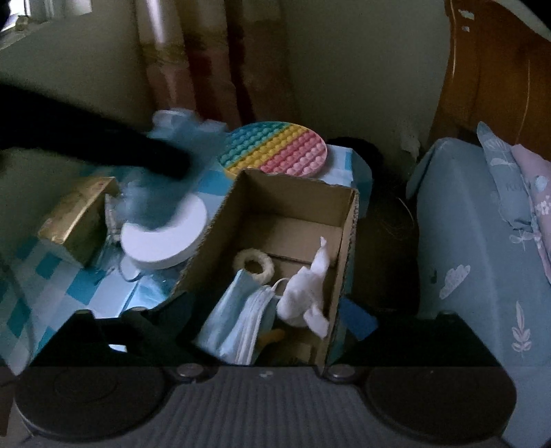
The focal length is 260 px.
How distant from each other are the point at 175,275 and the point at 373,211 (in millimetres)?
950

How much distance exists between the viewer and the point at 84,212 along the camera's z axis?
27.7 cm

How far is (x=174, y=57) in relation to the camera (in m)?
0.428

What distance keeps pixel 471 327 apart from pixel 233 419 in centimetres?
54.9

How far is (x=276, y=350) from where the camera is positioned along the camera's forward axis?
0.221 metres

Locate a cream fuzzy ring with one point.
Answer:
(253, 264)

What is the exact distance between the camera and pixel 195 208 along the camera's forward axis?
25.1 centimetres

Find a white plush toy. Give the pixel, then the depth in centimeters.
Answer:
(307, 286), 22.0 centimeters

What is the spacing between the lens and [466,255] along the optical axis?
0.471m

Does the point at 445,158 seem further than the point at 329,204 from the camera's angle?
Yes

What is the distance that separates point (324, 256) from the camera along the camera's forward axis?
24.1 cm

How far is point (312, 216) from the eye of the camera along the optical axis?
0.308m

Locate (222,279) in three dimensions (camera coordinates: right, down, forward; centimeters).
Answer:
(-4.8, 4.5, 26.6)

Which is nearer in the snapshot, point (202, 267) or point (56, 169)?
point (202, 267)

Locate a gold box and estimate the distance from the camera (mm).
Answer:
(79, 214), 273 mm

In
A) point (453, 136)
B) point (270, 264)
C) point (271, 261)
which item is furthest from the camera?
point (453, 136)

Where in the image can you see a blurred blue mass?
[162,172]

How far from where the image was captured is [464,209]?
0.515 meters

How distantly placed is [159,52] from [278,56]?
0.530 meters

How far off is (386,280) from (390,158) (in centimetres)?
58.0

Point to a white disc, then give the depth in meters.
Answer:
[165, 238], 0.229 meters

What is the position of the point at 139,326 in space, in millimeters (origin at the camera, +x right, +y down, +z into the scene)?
(-47, 32, 81)
